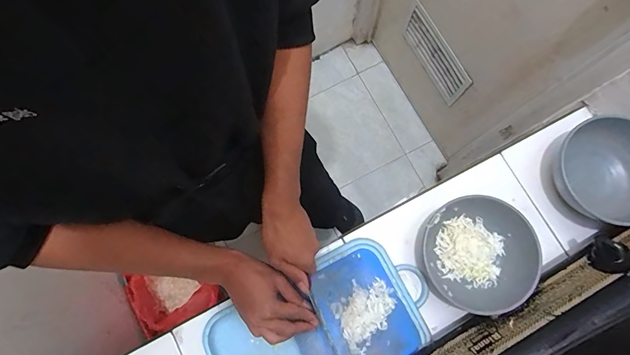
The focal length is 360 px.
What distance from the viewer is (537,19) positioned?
718 mm

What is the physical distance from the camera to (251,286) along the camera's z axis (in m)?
0.48

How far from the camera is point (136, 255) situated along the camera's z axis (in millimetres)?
403

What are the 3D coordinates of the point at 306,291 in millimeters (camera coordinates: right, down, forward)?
(-12, 156, 498)

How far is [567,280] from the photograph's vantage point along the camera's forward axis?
0.49 meters

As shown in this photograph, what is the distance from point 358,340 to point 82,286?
0.75 meters

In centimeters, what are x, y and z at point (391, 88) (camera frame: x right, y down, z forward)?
(30.4, -35.3, 143.6)

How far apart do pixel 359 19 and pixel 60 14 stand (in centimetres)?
120.2

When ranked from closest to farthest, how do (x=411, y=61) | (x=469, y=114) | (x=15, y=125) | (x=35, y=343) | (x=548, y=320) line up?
(x=15, y=125), (x=548, y=320), (x=35, y=343), (x=469, y=114), (x=411, y=61)

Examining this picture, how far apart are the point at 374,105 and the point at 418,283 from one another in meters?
0.97

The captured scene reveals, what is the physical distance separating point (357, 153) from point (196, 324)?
3.127 ft

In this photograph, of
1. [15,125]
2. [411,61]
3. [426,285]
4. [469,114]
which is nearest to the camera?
[15,125]

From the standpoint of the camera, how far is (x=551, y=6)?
677 millimetres

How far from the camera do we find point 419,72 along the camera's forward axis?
4.440ft

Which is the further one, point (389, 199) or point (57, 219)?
point (389, 199)

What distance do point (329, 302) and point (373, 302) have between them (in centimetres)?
6.4

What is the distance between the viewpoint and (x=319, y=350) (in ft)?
1.70

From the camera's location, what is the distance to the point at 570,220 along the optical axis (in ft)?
1.89

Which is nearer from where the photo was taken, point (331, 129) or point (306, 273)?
point (306, 273)

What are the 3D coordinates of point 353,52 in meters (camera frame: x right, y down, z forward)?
(0.157, -0.509, 1.471)

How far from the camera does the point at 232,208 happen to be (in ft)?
1.63

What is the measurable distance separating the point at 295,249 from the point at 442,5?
2.623 ft

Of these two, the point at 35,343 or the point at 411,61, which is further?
the point at 411,61
